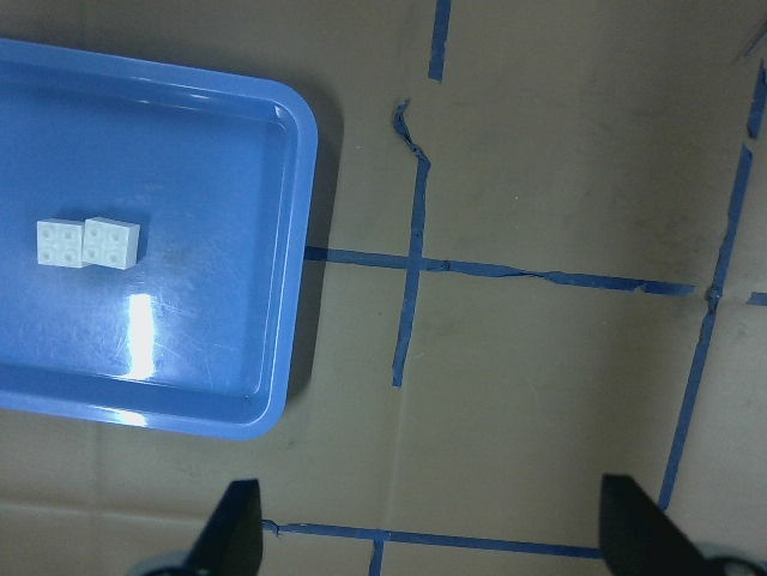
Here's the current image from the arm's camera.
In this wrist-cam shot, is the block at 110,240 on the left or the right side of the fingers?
Left
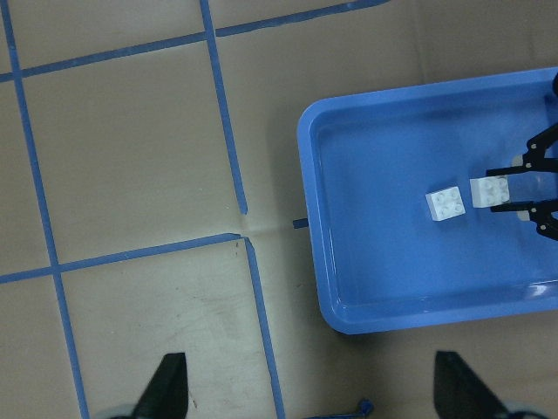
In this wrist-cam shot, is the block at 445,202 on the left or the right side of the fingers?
Right
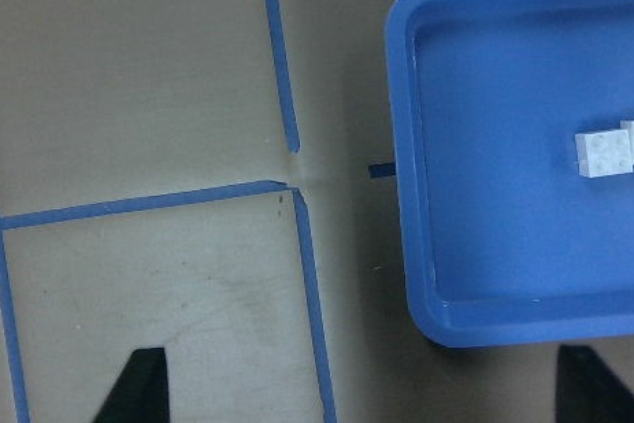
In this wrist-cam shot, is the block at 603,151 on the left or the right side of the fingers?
Right
